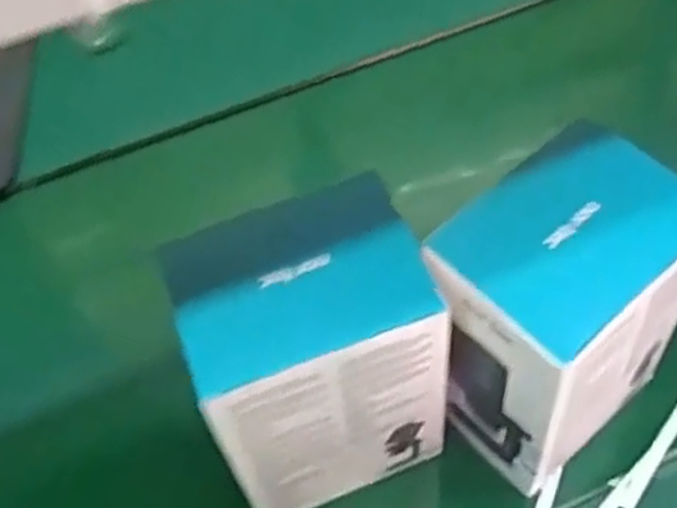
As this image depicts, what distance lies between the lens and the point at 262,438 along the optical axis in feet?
1.717

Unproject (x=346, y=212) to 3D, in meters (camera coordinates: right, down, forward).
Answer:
(0.005, -0.025, 0.518)

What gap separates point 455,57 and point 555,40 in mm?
153

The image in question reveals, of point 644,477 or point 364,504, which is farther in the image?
point 364,504

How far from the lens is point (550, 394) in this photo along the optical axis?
19.26 inches

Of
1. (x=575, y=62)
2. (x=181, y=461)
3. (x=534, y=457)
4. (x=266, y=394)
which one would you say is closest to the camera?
(x=266, y=394)

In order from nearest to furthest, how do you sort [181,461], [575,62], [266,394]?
[266,394]
[181,461]
[575,62]

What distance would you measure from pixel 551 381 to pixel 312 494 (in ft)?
0.784

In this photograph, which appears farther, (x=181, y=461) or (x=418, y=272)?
(x=181, y=461)

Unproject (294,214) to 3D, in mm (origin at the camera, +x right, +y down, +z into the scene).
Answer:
(-27, -24, 519)

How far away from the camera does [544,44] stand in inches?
48.31

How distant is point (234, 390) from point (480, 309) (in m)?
0.149

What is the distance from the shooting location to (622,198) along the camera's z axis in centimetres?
50.7

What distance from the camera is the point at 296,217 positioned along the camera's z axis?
1.699 ft

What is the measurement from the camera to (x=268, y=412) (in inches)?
19.74

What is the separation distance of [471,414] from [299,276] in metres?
0.197

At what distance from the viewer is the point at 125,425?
2.508ft

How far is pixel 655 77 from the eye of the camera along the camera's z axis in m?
1.256

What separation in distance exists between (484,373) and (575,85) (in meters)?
0.825

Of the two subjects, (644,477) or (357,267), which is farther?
(644,477)

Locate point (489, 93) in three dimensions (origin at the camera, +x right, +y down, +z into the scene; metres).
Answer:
(0.225, -0.239, 1.250)

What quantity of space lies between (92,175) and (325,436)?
1.648 ft

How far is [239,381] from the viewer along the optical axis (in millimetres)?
478
